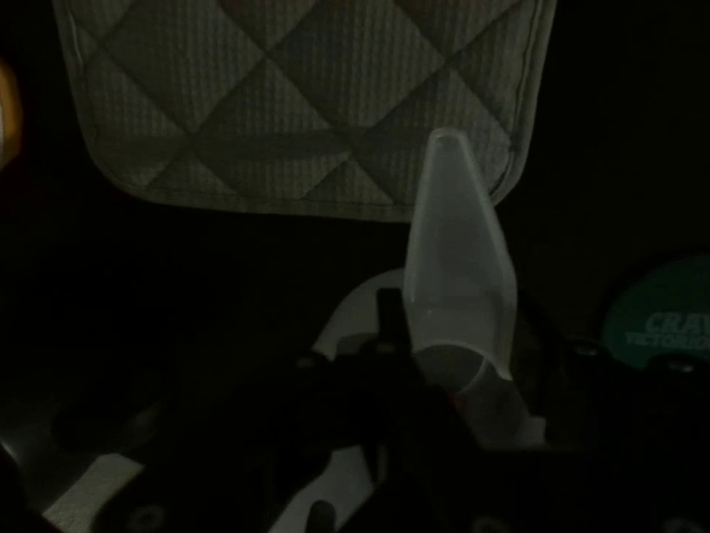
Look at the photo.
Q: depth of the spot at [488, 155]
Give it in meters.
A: 0.238 meters
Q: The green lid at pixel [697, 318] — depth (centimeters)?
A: 27.3 centimeters
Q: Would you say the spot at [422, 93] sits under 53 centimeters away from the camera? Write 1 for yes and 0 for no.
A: 1
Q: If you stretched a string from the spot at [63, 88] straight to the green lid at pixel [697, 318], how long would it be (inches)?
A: 13.0 inches
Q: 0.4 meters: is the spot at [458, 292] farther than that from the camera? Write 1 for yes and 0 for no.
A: 0
